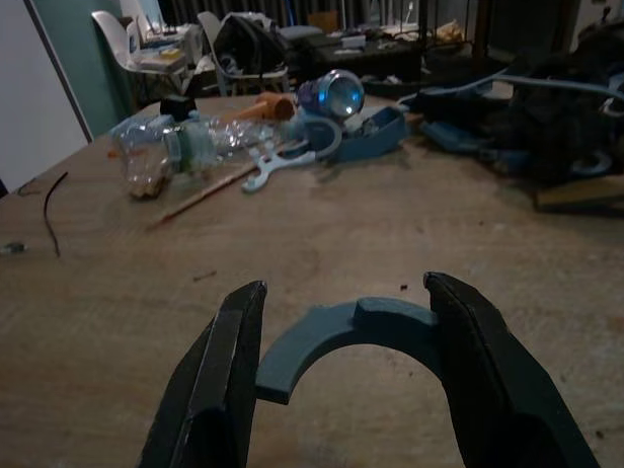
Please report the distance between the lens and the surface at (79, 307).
12.2 inches from the camera.
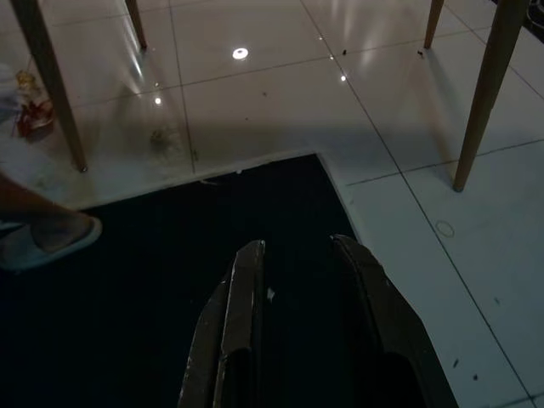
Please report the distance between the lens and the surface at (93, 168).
41.6 inches from the camera.
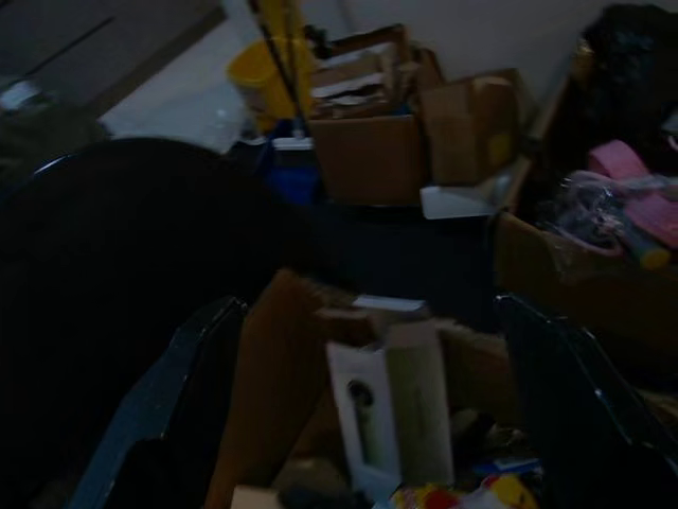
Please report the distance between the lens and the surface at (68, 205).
12.9 inches from the camera.
